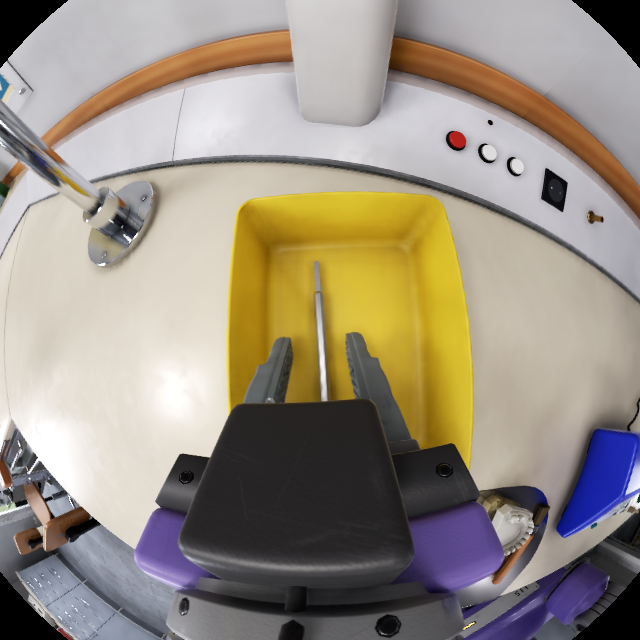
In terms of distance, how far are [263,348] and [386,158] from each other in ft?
0.822

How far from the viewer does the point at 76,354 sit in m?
0.227

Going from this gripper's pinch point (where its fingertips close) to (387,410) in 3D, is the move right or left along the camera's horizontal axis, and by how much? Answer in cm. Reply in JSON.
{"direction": "right", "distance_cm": 2.6}

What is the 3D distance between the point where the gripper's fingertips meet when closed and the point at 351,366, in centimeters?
3.9

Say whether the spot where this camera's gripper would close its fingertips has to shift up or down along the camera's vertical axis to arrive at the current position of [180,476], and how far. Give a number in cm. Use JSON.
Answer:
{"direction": "down", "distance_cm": 2.5}

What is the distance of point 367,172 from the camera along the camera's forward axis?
0.258m

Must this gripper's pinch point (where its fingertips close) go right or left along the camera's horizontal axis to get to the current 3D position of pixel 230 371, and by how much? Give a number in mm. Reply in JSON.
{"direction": "left", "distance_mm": 59}

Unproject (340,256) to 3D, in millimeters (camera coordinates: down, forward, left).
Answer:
(-61, 230, -20)

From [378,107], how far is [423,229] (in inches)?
6.40

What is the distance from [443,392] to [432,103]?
323mm

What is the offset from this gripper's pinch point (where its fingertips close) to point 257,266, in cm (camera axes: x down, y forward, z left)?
(-6.4, 3.7, 5.4)

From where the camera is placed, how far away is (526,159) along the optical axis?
0.629ft

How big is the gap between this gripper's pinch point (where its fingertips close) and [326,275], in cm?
8.4

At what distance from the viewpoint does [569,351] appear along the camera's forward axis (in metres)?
0.202

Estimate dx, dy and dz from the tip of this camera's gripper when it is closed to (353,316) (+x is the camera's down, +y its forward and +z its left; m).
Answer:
(-0.021, 0.051, -0.031)

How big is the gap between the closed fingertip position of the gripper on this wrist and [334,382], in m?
0.057

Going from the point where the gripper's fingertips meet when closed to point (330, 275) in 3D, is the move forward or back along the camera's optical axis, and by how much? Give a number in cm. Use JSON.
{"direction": "forward", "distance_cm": 5.9}

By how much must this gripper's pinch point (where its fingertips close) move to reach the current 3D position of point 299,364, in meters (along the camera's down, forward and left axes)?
(0.021, 0.045, 0.017)

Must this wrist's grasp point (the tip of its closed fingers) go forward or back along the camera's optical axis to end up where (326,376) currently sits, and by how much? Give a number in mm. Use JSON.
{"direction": "forward", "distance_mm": 33}

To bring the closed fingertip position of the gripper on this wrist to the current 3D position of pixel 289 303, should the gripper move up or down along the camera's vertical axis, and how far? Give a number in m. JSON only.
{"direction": "up", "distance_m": 0.033}
